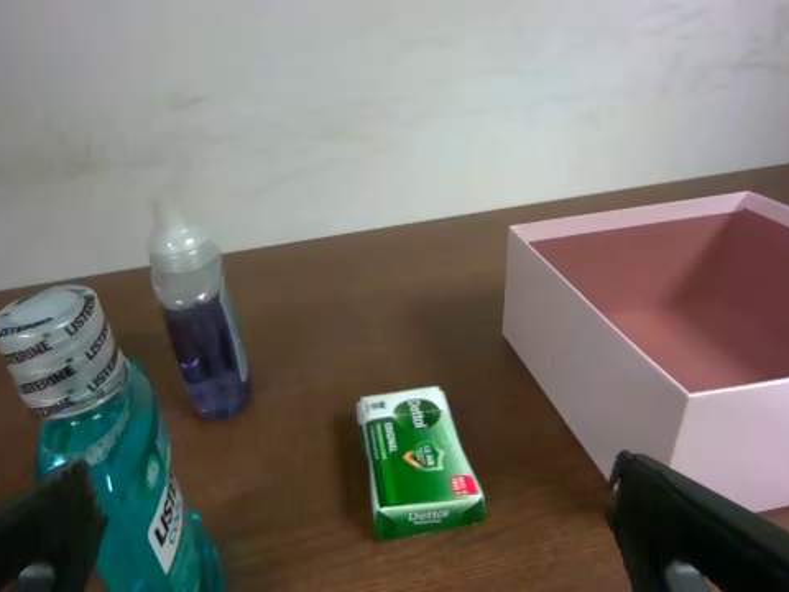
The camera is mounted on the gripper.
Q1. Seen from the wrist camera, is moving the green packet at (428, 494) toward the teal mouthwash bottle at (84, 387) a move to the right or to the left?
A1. left

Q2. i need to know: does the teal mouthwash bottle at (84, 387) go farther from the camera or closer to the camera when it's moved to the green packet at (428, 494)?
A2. farther

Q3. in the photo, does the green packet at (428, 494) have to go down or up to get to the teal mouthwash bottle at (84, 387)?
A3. up

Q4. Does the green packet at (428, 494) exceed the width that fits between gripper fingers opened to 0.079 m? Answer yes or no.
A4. no

